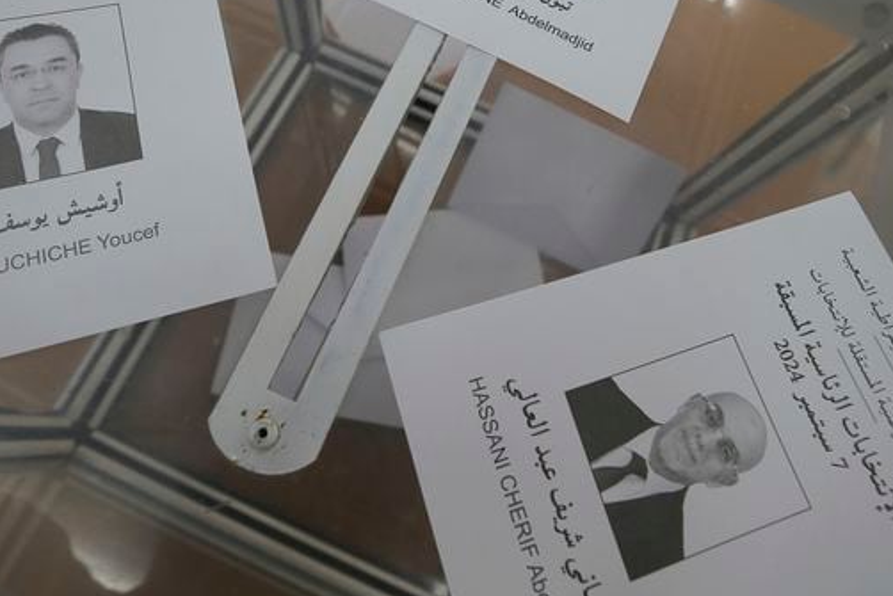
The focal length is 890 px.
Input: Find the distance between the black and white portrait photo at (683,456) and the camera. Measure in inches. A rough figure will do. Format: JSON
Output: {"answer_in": 13}
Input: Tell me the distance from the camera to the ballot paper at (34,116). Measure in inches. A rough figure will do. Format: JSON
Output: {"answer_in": 13}
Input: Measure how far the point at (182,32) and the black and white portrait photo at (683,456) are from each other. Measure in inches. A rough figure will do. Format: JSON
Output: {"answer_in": 10}
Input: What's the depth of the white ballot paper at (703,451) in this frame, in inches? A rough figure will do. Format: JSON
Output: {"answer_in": 13}
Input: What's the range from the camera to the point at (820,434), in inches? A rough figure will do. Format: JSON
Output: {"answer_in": 13}
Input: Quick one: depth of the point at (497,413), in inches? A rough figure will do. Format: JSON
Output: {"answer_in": 13}
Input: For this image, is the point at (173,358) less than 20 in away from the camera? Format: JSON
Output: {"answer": true}
